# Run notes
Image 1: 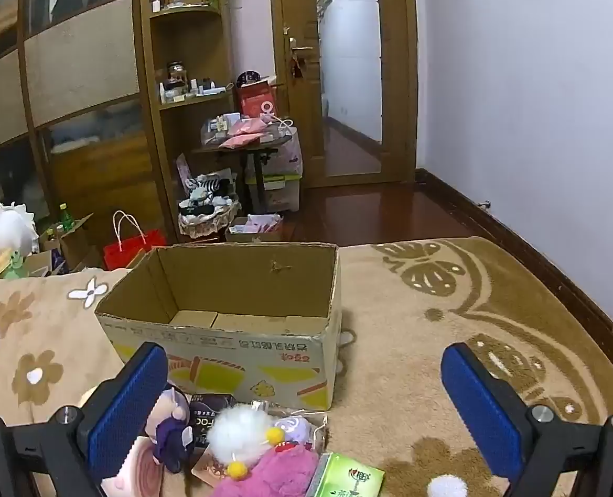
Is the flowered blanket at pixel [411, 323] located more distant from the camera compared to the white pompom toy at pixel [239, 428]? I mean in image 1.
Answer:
Yes
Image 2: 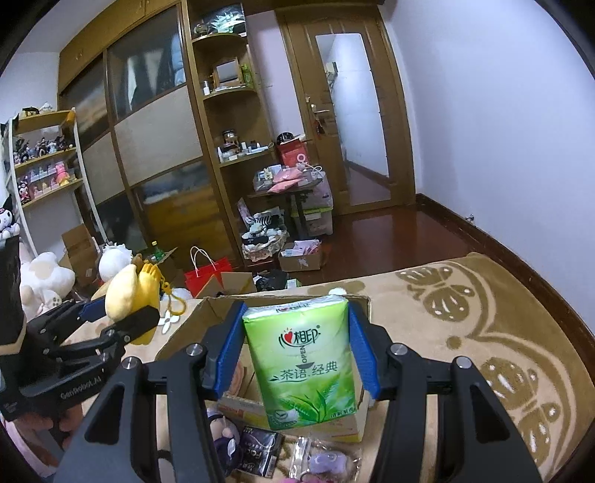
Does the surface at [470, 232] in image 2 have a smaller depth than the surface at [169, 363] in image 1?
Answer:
No
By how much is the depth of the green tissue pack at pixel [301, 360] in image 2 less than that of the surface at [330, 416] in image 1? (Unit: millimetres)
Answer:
190
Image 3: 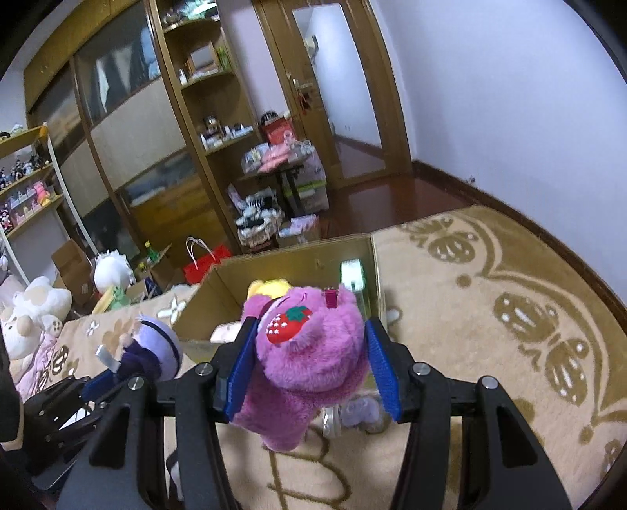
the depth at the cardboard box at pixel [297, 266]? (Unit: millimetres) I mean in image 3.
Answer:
328
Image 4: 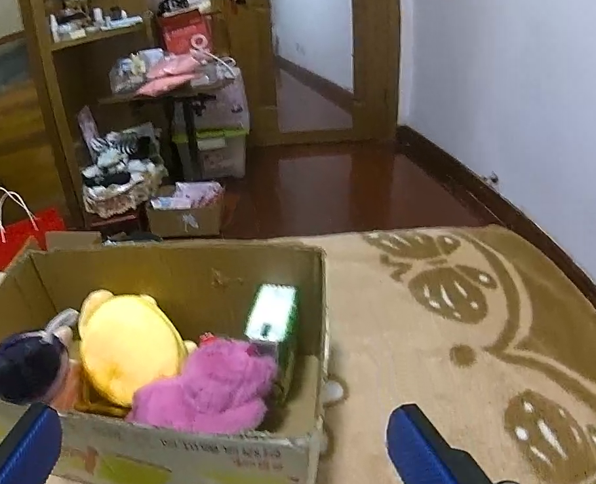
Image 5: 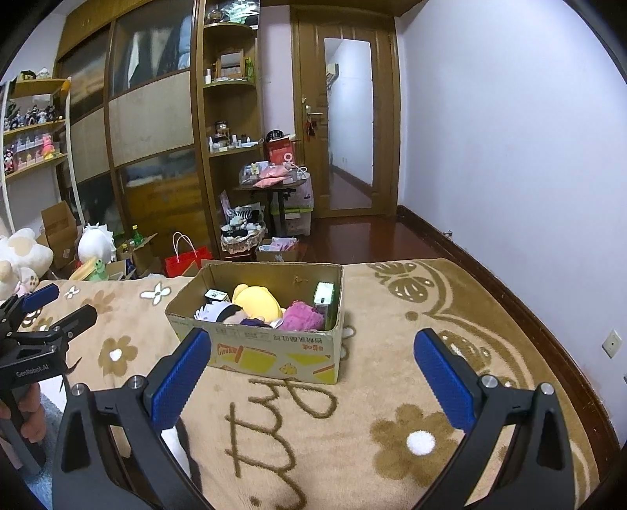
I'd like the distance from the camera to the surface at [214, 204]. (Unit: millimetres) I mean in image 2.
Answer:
1401
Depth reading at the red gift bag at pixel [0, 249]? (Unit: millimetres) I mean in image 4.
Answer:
768
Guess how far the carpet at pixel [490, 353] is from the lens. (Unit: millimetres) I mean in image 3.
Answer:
211
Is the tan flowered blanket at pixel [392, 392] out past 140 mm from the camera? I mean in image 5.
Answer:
Yes
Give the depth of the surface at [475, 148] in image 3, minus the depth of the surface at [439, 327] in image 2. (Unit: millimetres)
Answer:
812
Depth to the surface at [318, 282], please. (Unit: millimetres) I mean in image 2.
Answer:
1238
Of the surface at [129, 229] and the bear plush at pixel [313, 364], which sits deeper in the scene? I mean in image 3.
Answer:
surface at [129, 229]
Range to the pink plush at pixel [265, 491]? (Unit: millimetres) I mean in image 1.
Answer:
196
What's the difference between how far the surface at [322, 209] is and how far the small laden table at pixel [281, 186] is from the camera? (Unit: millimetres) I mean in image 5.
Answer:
864
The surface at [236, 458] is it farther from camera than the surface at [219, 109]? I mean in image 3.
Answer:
No
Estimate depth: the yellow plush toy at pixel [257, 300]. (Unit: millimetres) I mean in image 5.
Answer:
379
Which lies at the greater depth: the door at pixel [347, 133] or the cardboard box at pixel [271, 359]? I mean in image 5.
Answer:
door
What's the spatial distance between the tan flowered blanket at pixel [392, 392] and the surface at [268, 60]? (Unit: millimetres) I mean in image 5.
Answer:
2157
